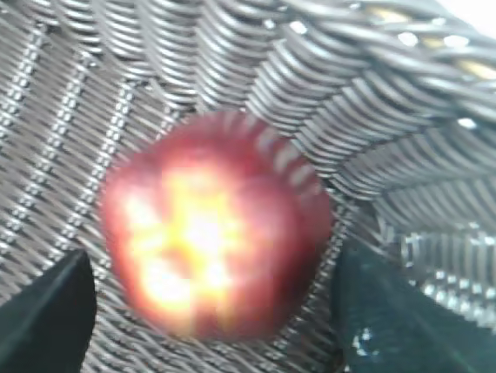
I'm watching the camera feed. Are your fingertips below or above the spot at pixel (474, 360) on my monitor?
above
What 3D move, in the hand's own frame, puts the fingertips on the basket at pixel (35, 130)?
left 77 mm, up 21 mm and forward 85 mm
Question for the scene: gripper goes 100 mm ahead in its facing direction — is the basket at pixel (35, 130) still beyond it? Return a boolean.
false
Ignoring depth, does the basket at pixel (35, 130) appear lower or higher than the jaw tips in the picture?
higher
